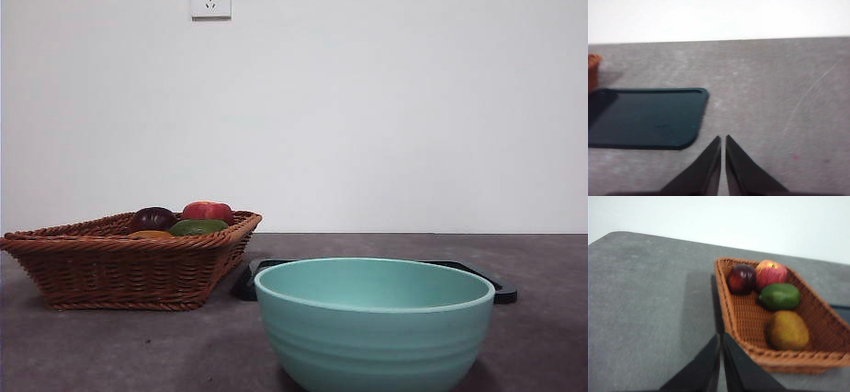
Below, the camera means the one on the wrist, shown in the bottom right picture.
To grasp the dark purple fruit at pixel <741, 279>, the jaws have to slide right.
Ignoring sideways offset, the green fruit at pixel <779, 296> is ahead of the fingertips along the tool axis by 21.9 cm.
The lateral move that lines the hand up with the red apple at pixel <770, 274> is 10.0 cm right.
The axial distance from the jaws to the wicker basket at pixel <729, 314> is 12.2 cm.
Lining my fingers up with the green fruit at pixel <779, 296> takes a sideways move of 10.7 cm right.
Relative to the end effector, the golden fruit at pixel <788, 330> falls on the right.
